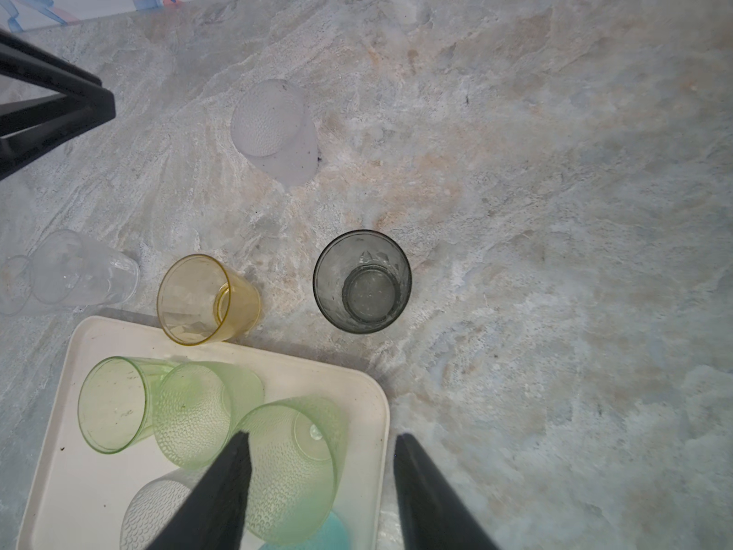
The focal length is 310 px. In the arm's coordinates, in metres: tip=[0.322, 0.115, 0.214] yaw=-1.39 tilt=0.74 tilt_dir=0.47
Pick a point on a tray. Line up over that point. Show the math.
Tray: at (84, 486)
Spot straight below the gripper: (375, 386)
Error right in the picture ≈ -0.327 m
Error up in the picture ≈ -0.108 m
Picture right, in the arm's axes = (cos(yaw), sin(yaw)) = (cos(-1.39), sin(-1.39)) = (0.180, -0.984)
Picture up, in the arm's axes = (-sin(yaw), cos(yaw)) = (0.984, 0.180)
Move = error right × picture right + error up × picture up = -0.327 × (0.180, -0.984) + (-0.108) × (0.984, 0.180) = (-0.165, 0.302) m
Goal = tip + move = (0.322, 0.115) + (-0.165, 0.302) = (0.157, 0.417) m
Distance to move = √((-0.165)² + 0.302²) = 0.344 m
Already lined up (within 0.02 m)? 0.344 ≥ 0.02, so no
